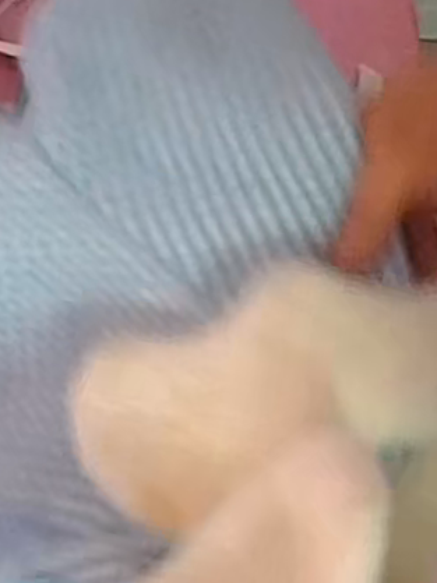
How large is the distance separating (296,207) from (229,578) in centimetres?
13.9

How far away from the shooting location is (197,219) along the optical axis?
0.398 metres

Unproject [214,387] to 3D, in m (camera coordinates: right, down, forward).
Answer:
(-0.001, 0.035, 0.370)

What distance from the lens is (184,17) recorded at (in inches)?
17.31

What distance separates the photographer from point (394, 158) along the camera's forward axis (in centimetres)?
37.1

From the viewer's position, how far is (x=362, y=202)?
1.240 feet

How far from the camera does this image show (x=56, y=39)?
1.377ft

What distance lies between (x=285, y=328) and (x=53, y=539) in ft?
0.470

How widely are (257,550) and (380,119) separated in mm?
163

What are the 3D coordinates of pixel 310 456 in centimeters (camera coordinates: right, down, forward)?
(3.2, 5.6, 34.5)

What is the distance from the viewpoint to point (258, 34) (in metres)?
0.430

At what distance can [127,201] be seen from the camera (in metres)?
0.403

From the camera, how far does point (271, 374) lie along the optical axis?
35.9 centimetres

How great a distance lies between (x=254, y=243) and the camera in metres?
0.391

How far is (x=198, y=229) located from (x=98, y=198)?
0.044 meters

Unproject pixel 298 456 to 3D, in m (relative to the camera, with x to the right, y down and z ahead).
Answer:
(0.028, 0.057, 0.347)
